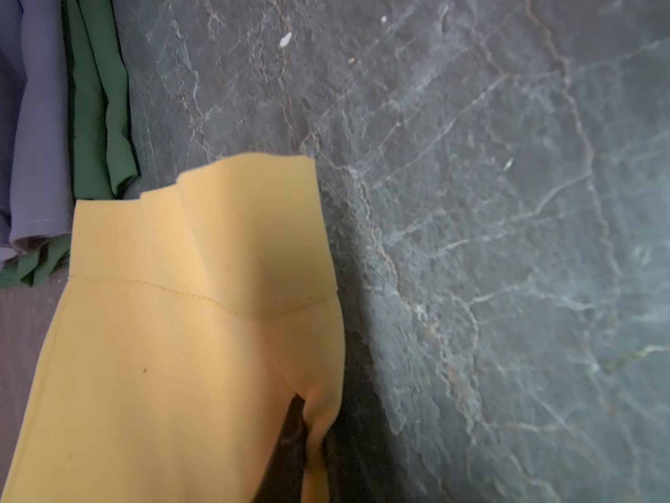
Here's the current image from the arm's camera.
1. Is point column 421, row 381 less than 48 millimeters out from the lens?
nope
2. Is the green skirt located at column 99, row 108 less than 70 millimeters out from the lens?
nope
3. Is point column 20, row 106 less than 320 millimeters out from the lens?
yep
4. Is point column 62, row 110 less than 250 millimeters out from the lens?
yep
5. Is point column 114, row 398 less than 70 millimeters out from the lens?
nope
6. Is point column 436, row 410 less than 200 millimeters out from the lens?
yep
